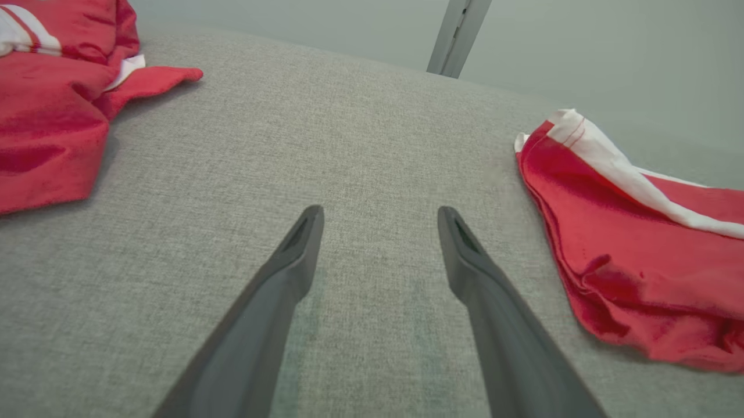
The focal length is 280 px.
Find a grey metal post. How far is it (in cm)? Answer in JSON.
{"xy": [457, 35], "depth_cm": 55.6}
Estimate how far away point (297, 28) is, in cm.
54.0
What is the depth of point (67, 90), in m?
0.124
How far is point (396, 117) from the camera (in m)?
0.224
